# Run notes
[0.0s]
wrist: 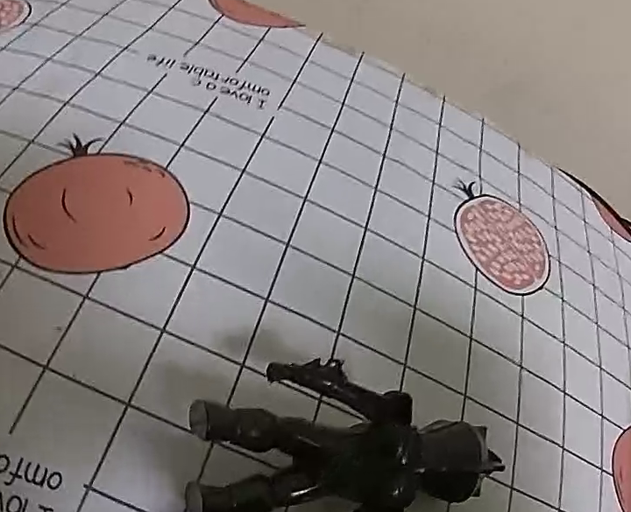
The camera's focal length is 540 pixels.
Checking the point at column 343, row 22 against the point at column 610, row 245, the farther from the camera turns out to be the point at column 343, row 22.
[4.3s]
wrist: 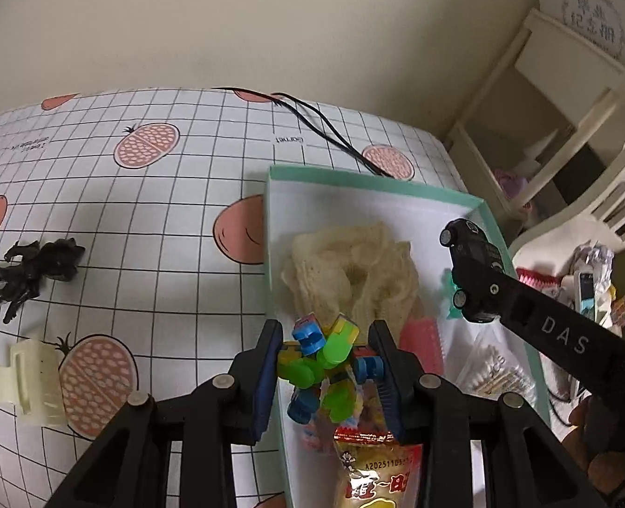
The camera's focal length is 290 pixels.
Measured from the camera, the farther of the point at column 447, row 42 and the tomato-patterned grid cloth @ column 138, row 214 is the point at column 447, row 42.
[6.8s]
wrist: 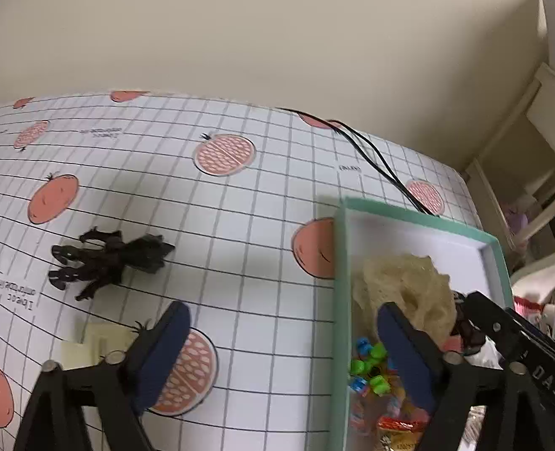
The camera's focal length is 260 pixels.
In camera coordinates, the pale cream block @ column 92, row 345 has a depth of 12.1 cm.
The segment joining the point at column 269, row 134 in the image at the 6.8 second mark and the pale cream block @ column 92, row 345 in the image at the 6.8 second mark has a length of 28.0 cm.
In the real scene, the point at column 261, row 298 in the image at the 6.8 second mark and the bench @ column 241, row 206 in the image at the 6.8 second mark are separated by 8.6 cm, point to point.
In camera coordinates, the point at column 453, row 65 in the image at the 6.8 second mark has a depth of 28.0 cm.
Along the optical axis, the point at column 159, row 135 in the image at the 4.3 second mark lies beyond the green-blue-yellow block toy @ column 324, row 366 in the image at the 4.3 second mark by 14.0 cm.
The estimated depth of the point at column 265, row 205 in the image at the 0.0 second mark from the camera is 22.4 cm.
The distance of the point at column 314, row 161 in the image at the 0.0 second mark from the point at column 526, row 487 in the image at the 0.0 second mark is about 17.1 cm.
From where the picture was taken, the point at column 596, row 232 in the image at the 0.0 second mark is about 33.3 cm away.
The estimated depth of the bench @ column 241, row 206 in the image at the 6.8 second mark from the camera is 23.3 cm.
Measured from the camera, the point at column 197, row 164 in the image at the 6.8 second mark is 25.1 cm away.
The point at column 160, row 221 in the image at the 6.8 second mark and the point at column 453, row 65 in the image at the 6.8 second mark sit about 46.2 cm from each other.
